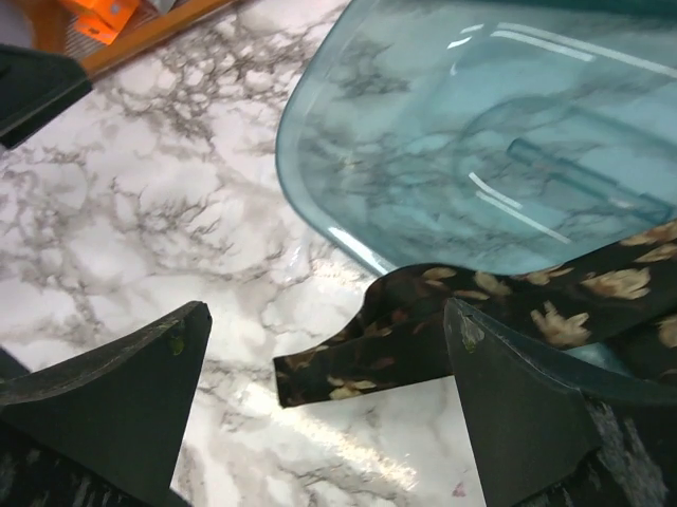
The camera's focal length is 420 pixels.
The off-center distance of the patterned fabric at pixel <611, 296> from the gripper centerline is 15 cm to the right.
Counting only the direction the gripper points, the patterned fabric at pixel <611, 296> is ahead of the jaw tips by 4 cm.
